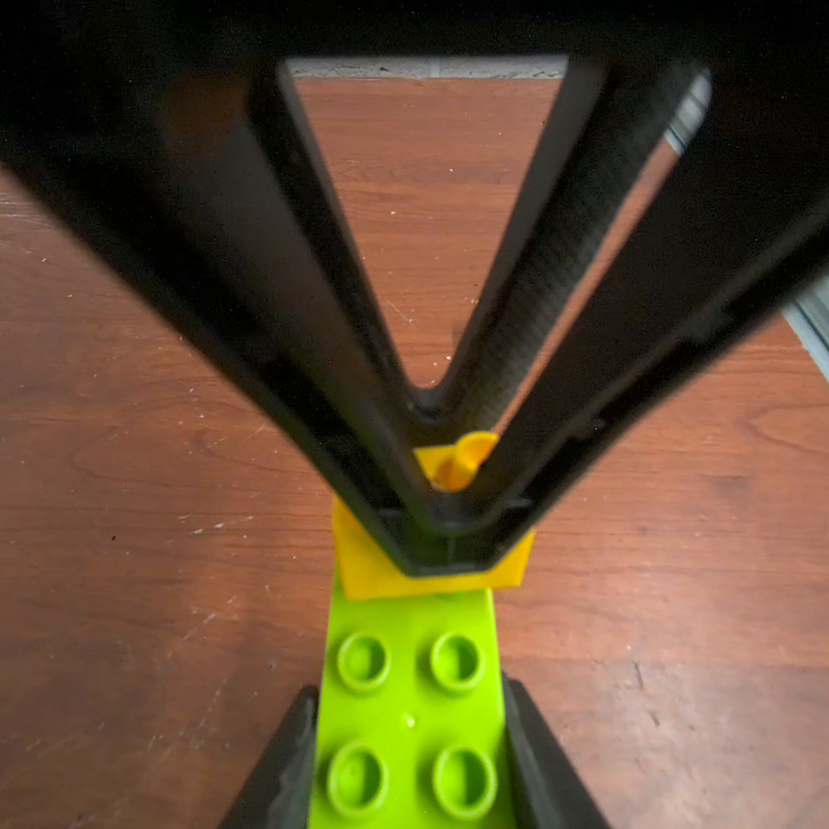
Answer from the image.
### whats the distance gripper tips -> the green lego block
0.4 in.

